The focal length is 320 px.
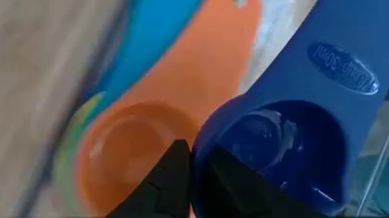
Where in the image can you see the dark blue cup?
(310, 105)

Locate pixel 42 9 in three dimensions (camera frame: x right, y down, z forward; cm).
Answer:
(-8.8, -5.7, 17.5)

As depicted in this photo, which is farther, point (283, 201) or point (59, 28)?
point (59, 28)

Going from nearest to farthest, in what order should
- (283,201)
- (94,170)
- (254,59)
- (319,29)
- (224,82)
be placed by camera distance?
1. (283,201)
2. (319,29)
3. (94,170)
4. (224,82)
5. (254,59)

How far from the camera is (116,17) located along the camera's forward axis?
199 millimetres

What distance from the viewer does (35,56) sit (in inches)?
6.96

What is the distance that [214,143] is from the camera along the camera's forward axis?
0.305ft

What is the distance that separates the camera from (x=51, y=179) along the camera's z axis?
192 millimetres

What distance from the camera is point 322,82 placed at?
9.9cm

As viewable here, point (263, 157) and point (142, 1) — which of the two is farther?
point (142, 1)

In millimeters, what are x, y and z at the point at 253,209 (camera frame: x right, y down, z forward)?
(11, 19, 63)

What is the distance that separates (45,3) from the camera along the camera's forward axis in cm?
17.5

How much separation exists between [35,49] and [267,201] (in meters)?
0.162

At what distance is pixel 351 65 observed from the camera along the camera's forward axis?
0.102 m

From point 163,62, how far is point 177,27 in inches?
0.75

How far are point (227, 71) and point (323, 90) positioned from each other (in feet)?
0.216

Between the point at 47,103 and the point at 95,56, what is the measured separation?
0.136 feet

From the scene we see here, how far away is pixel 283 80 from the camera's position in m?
0.096
